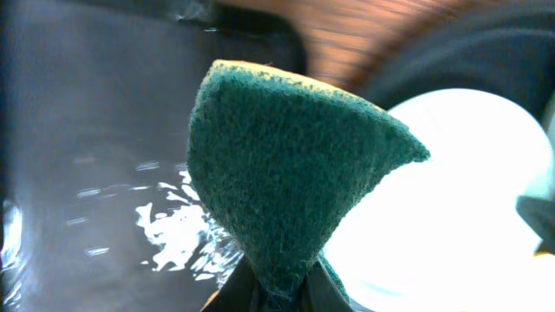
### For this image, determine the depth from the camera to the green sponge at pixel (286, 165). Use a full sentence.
The camera is separated from the green sponge at pixel (286, 165) by 6.5 centimeters.

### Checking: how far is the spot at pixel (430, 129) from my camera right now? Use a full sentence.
The depth of the spot at pixel (430, 129) is 21.8 centimeters.

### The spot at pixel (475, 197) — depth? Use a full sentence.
From the lens, the spot at pixel (475, 197) is about 23.7 centimeters away.

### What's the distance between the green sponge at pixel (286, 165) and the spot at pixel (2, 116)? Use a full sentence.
In the real scene, the green sponge at pixel (286, 165) and the spot at pixel (2, 116) are separated by 20.6 centimeters, point to point.

